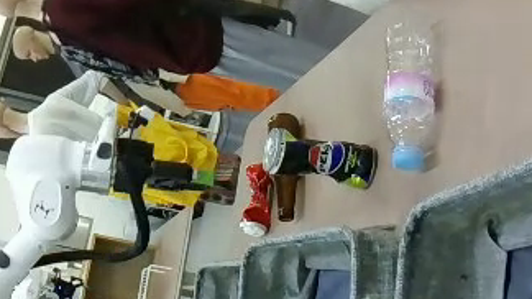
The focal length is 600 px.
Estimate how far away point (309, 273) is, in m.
0.771
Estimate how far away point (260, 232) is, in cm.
105.3
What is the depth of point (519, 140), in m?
0.446
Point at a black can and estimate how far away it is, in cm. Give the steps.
Position in the image: (350, 163)
Endpoints: (264, 150), (374, 168)
Size in the image = √((374 − 264)² + (168 − 150)²) = 111 px
Actual size ≈ 13.7 cm
Depth = focal length × actual size / size in the image = 600 × 13.7 / 111 = 74.1 cm
